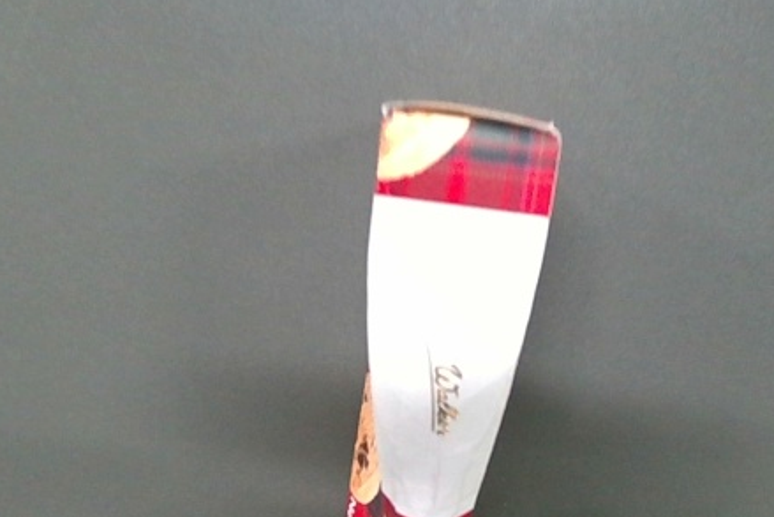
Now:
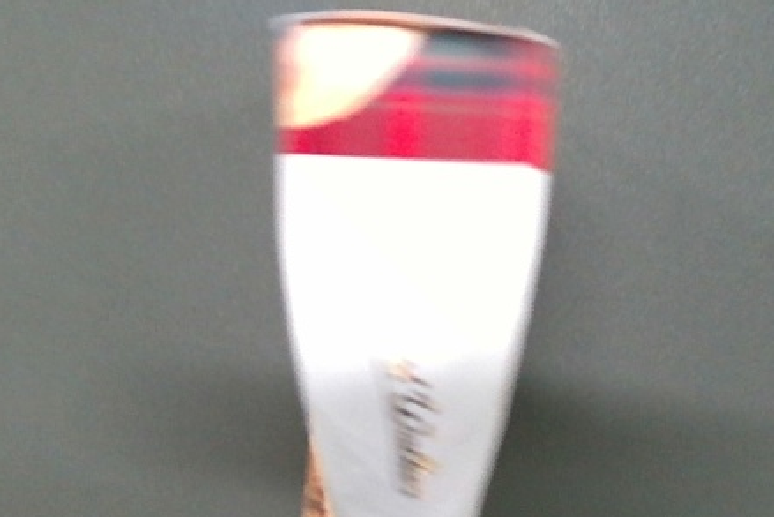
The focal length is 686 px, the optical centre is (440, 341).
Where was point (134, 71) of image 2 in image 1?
[234, 112]
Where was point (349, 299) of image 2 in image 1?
[439, 300]
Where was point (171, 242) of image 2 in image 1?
[262, 249]
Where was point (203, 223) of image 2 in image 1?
[288, 233]
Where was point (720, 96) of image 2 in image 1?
[701, 133]
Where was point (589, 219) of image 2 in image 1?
[597, 230]
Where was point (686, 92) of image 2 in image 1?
[675, 130]
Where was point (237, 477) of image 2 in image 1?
[311, 438]
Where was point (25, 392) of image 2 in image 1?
[139, 370]
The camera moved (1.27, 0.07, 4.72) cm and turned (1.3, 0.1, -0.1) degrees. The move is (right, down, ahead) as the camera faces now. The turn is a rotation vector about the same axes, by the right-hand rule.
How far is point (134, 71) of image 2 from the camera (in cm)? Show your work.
Same point in image 1: (234, 112)
Lens distortion: small
Corrected for the turn = (234, 112) rotated by (-1.3, -0.1, 0.1) degrees = (235, 129)
Shift in x = 235 - 134 = 101 px
Pixels from centre = 235 - 440 = -205 px
Depth = (focal length · move right - pixels from centre · move ahead) / shift = (686 · 1.27 - (-205) · 4.72) / 101 = (871.22 - (-967.6)) / 101 = 1838.82 / 101 = 18.2 cm
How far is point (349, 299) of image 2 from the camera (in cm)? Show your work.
Same point in image 1: (439, 300)
Lens distortion: small
Corrected for the turn = (439, 300) rotated by (-1.3, -0.1, 0.1) degrees = (438, 316)
Shift in x = 438 - 349 = 89 px
Pixels from centre = 438 - 440 = -2 px
Depth = (focal length · move right - pixels from centre · move ahead) / shift = (686 · 1.27 - (-2) · 4.72) / 89 = (871.22 - (-9.44)) / 89 = 880.66 / 89 = 9.9 cm
